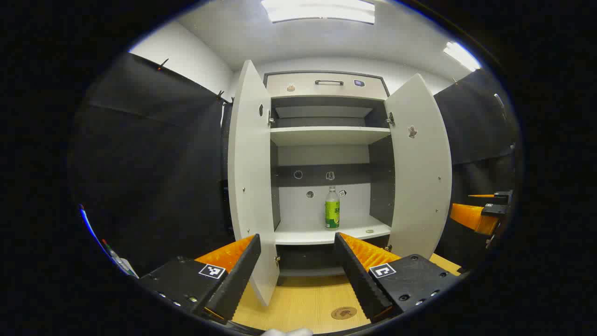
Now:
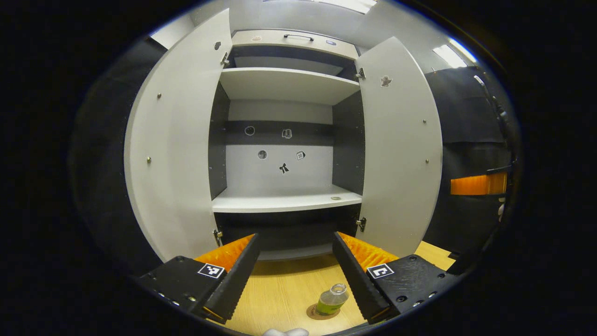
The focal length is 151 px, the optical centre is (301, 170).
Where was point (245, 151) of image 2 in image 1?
[295, 192]
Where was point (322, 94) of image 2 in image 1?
[357, 139]
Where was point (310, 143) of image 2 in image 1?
[351, 182]
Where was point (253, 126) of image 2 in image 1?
[301, 170]
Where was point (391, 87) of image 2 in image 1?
[416, 139]
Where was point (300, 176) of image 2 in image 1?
[342, 211]
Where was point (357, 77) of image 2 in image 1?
[388, 123]
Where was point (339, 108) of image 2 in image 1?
[374, 148]
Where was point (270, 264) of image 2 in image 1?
[313, 282]
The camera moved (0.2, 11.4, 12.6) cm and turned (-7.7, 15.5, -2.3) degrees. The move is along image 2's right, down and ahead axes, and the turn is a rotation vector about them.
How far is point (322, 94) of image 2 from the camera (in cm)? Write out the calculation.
Same point in image 1: (357, 139)
Lens distortion: too large to triangulate
Estimated depth ≈ 56.4 cm
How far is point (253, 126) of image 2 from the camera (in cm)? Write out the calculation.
Same point in image 1: (301, 170)
Lens distortion: too large to triangulate
Estimated depth ≈ 62.1 cm
